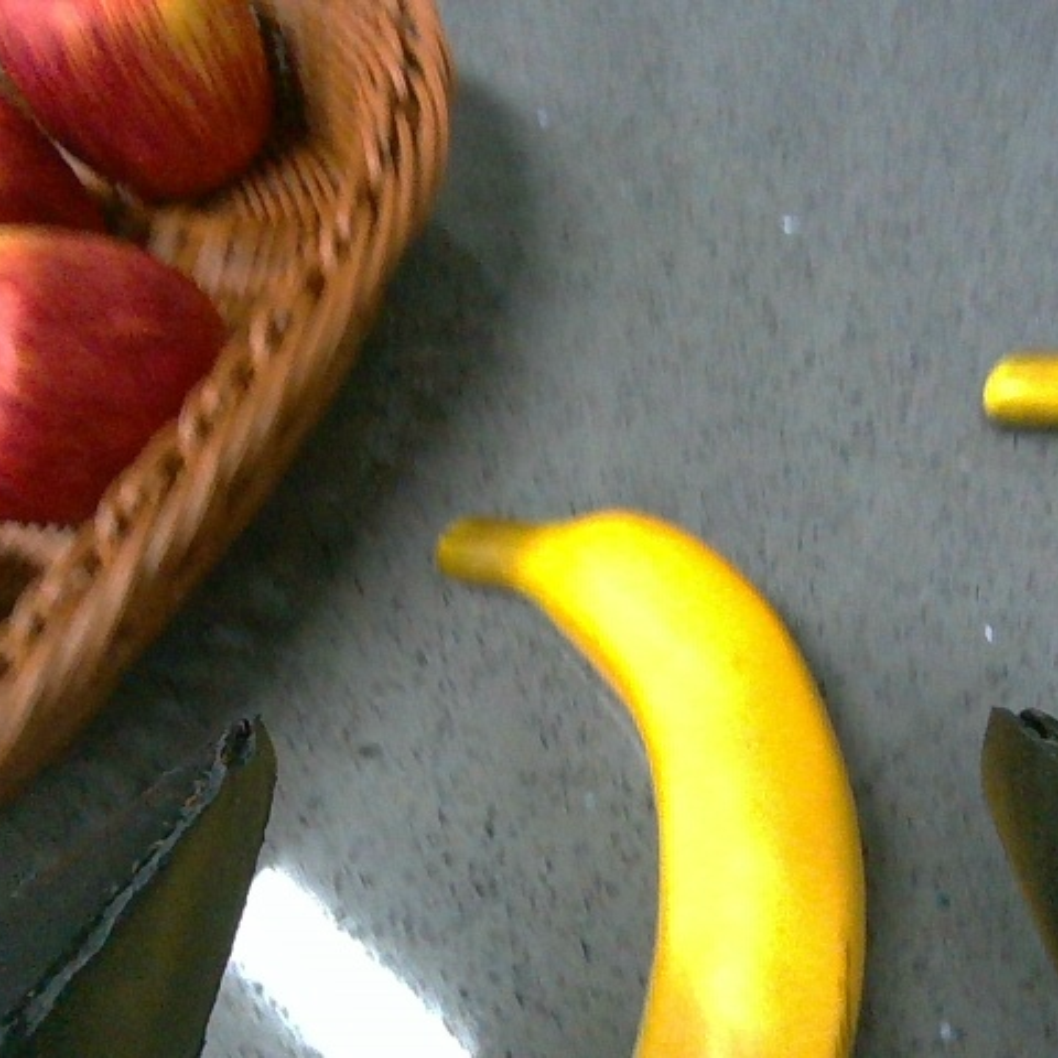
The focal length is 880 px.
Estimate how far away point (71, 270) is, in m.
0.176
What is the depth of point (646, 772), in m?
0.193
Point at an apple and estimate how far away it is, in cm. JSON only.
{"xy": [155, 89], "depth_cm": 23.2}
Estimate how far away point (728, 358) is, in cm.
24.2
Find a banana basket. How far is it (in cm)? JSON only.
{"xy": [355, 170], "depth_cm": 19.1}
